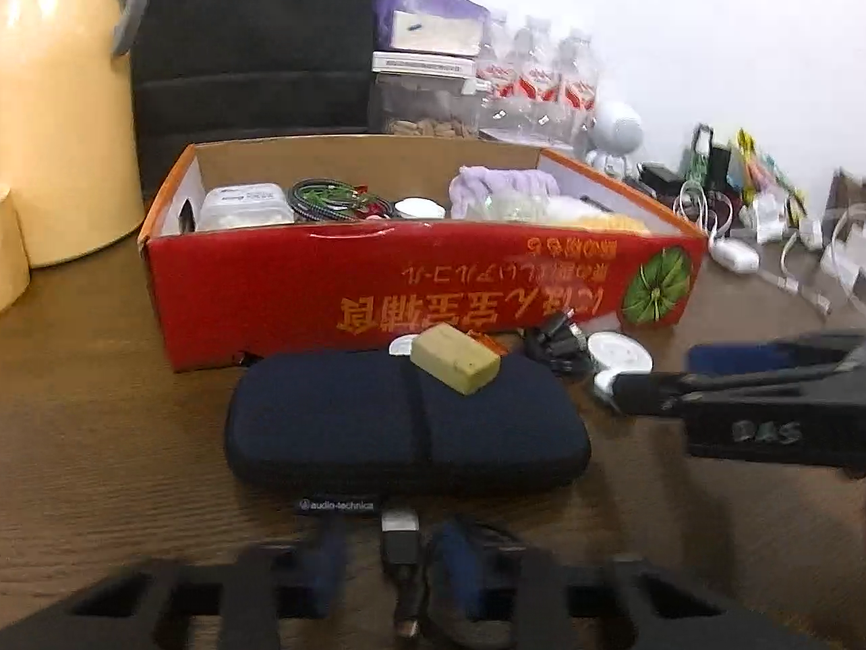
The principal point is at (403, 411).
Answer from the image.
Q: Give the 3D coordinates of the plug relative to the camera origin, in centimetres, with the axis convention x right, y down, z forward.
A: (0.1, 4.7, 16.1)
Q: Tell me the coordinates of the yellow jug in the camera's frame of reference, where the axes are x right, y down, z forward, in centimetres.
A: (-24.4, -20.2, 25.7)
